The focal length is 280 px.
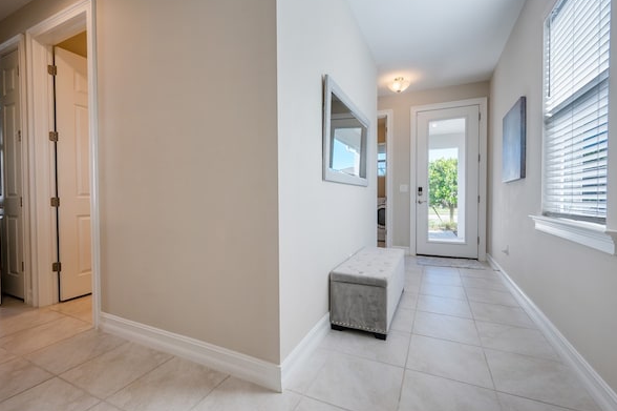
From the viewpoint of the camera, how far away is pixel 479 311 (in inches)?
92.2

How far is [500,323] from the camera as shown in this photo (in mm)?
2128

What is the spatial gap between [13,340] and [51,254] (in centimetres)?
84

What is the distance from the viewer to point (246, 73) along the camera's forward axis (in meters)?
1.45

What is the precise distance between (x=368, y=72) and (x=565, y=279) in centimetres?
273

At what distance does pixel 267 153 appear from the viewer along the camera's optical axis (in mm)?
1405

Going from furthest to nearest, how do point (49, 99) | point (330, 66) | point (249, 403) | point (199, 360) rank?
point (49, 99) > point (330, 66) > point (199, 360) > point (249, 403)

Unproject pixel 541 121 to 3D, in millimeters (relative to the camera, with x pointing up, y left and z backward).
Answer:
(633, -1766, -2138)

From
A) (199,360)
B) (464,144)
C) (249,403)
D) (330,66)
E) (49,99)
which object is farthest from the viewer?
(464,144)

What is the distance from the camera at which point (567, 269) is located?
172 cm

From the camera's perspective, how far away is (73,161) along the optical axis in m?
2.65

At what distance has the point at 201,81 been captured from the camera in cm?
159

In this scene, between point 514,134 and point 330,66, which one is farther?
point 514,134

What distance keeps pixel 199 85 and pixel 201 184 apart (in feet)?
1.83

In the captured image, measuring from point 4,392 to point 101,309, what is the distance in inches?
27.0

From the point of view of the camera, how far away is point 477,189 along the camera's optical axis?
4.25m

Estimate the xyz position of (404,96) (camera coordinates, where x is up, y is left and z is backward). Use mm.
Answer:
(1807, -1594, -4695)

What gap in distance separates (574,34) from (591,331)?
168 centimetres

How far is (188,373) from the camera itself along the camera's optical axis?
153cm

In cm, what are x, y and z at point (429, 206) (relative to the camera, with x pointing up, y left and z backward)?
(-2, -195, -453)

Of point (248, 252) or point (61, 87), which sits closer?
point (248, 252)

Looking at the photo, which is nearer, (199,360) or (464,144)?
(199,360)

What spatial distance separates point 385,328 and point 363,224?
139 centimetres
